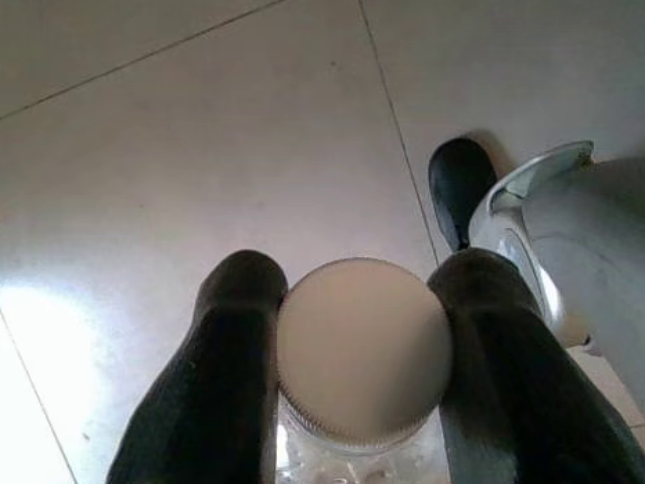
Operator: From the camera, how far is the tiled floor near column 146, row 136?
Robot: around 63.4 cm
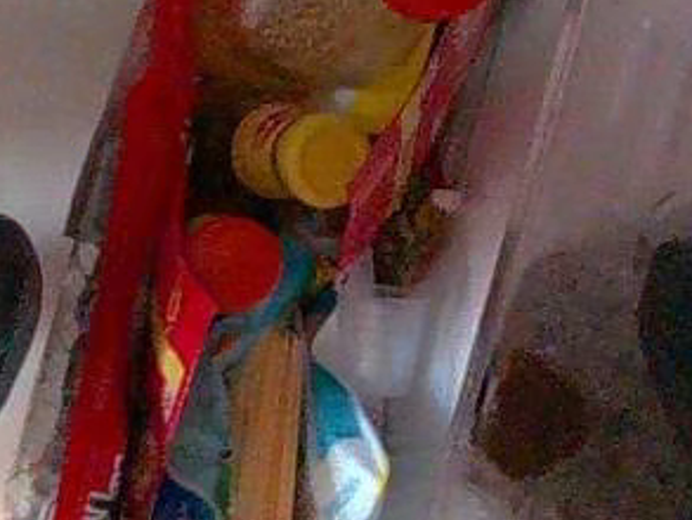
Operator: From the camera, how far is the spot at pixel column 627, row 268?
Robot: around 11.2 cm
